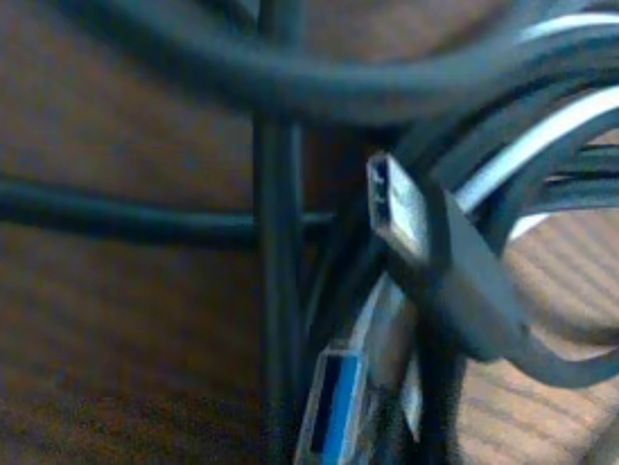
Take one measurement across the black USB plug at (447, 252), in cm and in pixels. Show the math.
True size ≈ 1.2 cm
Edges: (402, 286), (477, 231)
Size in pixels = √((477 - 402)² + (286 - 231)²) = 93 px
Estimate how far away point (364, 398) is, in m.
0.09
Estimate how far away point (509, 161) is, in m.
0.10
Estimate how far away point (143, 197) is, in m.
0.08
